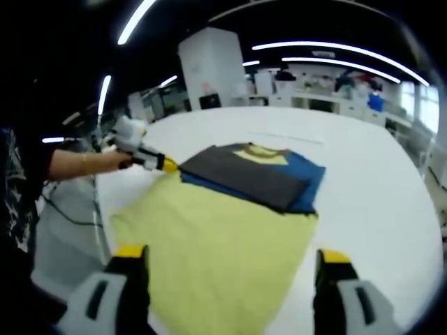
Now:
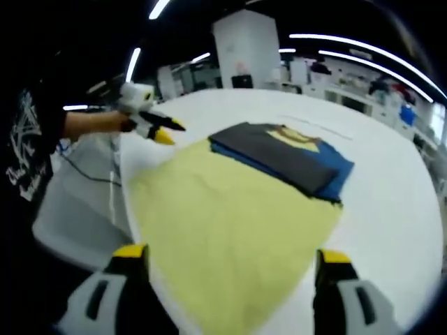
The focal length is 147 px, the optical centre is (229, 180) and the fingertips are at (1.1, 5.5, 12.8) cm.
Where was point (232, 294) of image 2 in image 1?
[220, 318]
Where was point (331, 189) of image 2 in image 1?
[304, 201]
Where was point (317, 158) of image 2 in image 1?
[287, 171]
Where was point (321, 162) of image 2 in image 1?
[291, 174]
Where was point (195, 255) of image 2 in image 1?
[180, 286]
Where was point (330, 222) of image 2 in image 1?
[306, 236]
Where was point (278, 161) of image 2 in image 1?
[247, 182]
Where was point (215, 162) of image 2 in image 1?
[187, 193]
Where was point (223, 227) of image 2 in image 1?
[201, 258]
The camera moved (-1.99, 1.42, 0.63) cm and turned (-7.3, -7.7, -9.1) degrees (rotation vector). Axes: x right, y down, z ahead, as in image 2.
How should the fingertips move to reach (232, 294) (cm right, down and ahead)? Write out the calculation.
In image 1: (220, 318)
Lens distortion: too large to triangulate
Estimated depth ≈ 11.9 cm
Right of the camera ≈ 0.3 cm
Down from the camera ≈ 11.9 cm
Offset = (right, down, depth) - fingertips = (0.3, 11.9, 11.9) - (1.1, 5.5, 12.8) = (-0.8, 6.4, -0.9) cm
Would the fingertips close on that exact spot? no
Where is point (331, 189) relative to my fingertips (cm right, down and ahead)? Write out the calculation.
In image 1: (304, 201)
Lens distortion: too large to triangulate
Estimated depth ≈ 19.3 cm
Right of the camera ≈ 16.3 cm
Down from the camera ≈ 1.5 cm
Offset = (right, down, depth) - fingertips = (16.3, 1.5, 19.3) - (1.1, 5.5, 12.8) = (15.2, -4.0, 6.5) cm
Would the fingertips close on that exact spot? no
